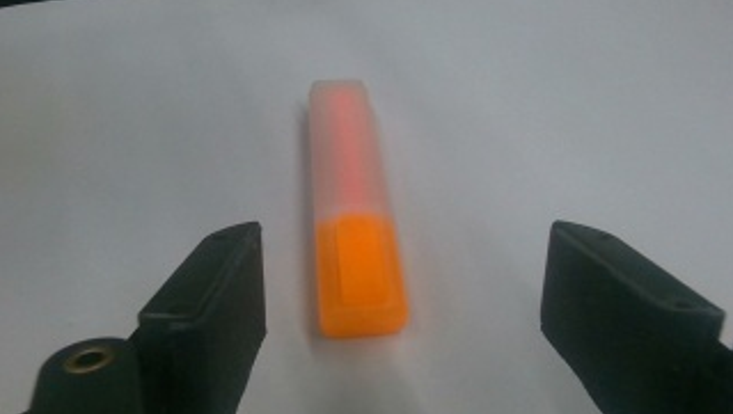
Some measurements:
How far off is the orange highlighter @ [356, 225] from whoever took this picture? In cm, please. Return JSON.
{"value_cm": 15.9}

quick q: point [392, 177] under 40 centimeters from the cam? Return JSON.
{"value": true}

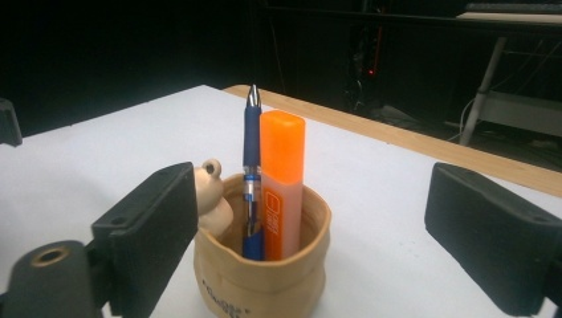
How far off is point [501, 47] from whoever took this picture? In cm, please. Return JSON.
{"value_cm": 123.9}

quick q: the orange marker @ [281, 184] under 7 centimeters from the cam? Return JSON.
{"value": false}

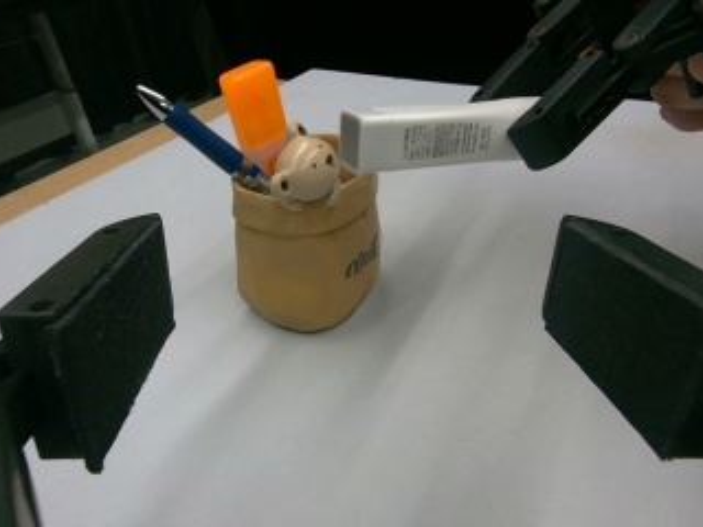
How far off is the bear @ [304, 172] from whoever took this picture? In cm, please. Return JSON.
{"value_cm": 19.3}

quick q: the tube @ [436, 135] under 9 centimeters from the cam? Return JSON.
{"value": false}

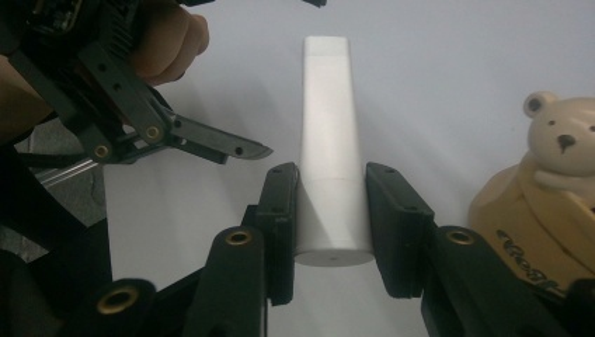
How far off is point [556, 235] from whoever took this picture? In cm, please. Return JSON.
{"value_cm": 11.4}

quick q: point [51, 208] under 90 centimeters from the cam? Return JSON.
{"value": true}

